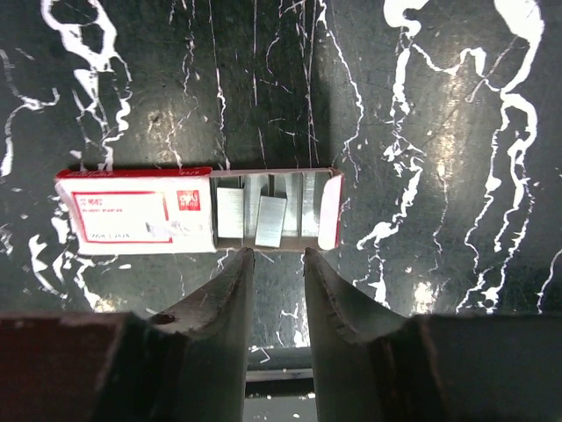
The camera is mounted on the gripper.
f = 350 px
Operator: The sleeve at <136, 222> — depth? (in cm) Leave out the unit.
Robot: 15.8
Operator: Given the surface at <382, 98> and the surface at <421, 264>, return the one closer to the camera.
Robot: surface at <382, 98>
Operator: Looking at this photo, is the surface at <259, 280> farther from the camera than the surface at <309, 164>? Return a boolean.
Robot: true
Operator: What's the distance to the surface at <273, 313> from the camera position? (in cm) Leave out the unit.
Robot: 19.8
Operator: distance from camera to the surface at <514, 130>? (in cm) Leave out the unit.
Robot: 15.4
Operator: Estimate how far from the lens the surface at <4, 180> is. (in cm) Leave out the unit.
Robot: 15.9
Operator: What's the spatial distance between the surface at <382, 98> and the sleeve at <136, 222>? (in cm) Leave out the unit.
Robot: 12.3
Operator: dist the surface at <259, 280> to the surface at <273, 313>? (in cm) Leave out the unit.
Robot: 2.4
